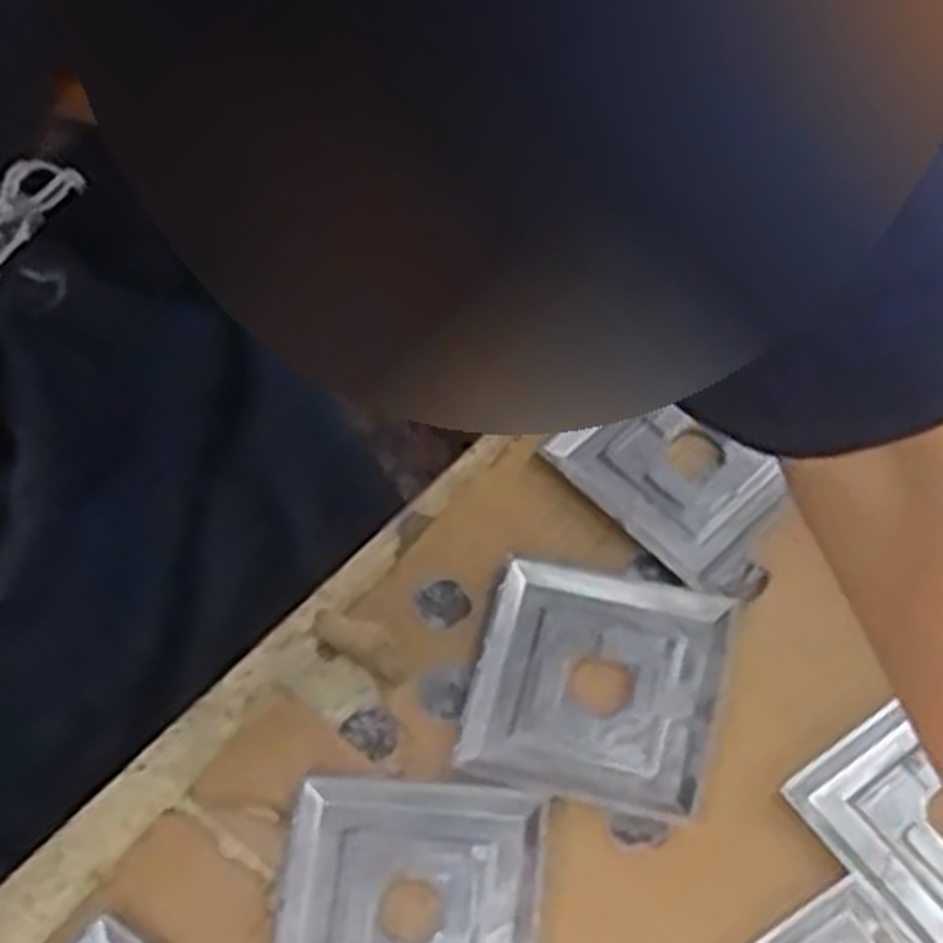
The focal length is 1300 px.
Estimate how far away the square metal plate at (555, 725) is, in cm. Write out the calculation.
Edges: (478, 661), (715, 715)
Actual size ≈ 9.0 cm
Apparent size = √((715 - 478)² + (715 - 661)²) = 243 px
Distance from the camera = focal length × actual size / apparent size = 1300 × 9.0 / 243 = 48.1 cm
